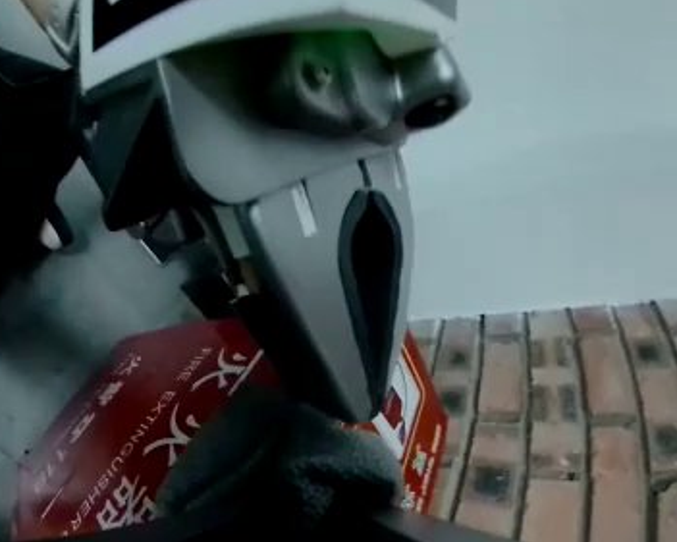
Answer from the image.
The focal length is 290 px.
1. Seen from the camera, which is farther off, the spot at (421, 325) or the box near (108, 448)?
the spot at (421, 325)
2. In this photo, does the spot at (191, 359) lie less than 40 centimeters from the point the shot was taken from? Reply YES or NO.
YES
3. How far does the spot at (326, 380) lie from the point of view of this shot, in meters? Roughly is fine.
approximately 0.09 meters
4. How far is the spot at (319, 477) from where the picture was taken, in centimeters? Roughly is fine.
approximately 8 centimeters
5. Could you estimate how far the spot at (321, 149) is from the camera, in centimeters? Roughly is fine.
approximately 8 centimeters
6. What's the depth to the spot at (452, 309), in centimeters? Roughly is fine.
approximately 43 centimeters
